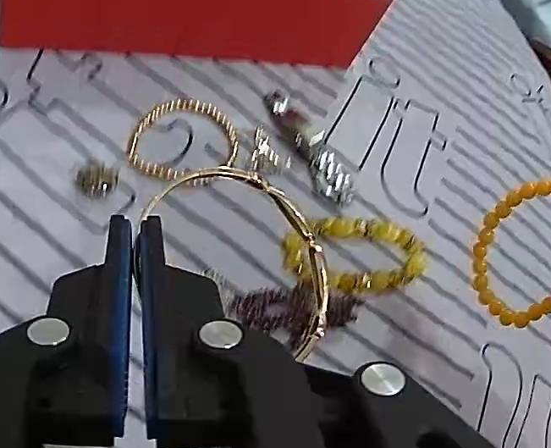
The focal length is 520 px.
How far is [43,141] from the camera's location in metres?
0.228

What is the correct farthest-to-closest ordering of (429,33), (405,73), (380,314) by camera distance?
(429,33)
(405,73)
(380,314)

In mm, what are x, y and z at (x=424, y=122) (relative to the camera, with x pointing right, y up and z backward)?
(107, 65, -354)

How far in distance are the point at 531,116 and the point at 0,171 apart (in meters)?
0.418

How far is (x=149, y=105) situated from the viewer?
26.4 centimetres

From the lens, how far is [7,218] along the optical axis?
0.678 ft

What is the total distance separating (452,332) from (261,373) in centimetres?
23.9

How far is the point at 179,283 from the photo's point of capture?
0.328 ft

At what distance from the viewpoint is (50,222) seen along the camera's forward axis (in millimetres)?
215

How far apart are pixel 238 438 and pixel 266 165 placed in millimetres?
217

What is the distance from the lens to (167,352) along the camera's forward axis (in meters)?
0.083

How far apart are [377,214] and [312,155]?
52 millimetres

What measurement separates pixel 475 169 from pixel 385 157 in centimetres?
8.3

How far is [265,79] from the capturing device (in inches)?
12.12

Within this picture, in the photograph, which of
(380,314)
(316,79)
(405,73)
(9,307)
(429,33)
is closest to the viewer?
(9,307)

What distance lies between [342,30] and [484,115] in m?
0.159

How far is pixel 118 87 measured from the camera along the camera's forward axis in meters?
0.260

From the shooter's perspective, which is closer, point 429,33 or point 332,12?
point 332,12

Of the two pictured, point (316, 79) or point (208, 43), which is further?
point (316, 79)

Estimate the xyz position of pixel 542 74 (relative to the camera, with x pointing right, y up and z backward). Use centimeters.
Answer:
(29.0, 13.2, -48.5)

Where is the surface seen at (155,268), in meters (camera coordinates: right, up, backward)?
(-0.024, -0.009, -0.103)

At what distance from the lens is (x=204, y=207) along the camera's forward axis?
0.833 ft

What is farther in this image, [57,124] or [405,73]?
[405,73]
